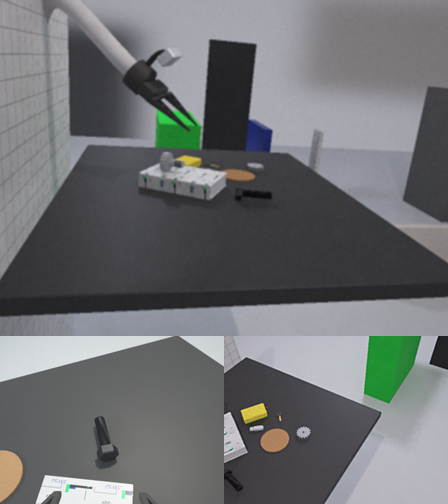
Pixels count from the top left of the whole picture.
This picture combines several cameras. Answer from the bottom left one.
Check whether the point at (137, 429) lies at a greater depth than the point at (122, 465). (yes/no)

yes

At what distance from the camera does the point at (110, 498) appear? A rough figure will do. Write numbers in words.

twenty-six centimetres

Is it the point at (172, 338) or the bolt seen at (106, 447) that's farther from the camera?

the point at (172, 338)

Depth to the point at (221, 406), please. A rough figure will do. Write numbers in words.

forty-two centimetres

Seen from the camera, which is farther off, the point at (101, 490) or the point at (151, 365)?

the point at (151, 365)

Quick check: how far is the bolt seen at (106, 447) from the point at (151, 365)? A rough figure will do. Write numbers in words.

thirty centimetres

